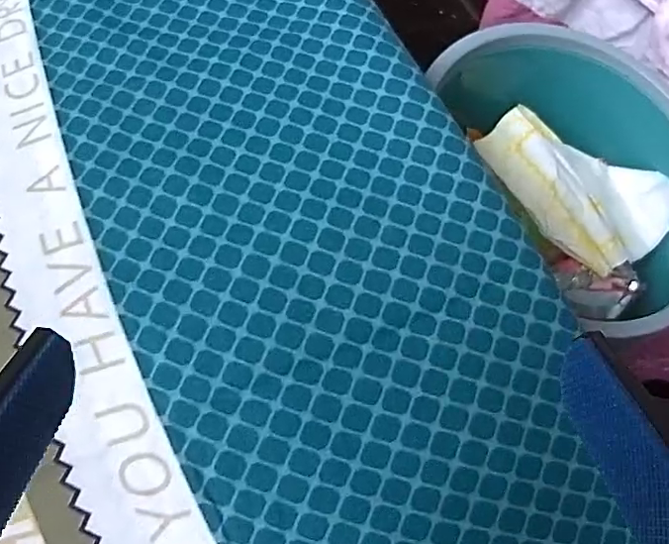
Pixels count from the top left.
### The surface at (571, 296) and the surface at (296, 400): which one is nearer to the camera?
surface at (296, 400)

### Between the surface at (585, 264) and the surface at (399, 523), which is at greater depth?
surface at (585, 264)

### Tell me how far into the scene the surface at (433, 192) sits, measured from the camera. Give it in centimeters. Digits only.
27.8

